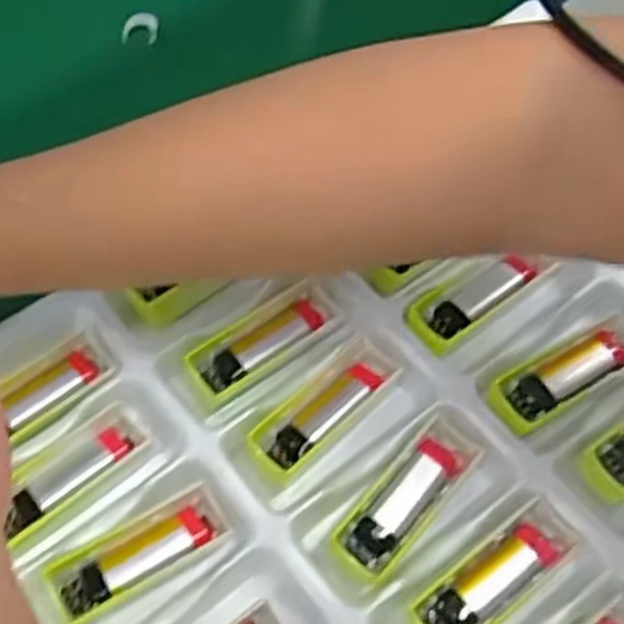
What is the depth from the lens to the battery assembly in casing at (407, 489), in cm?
37.3
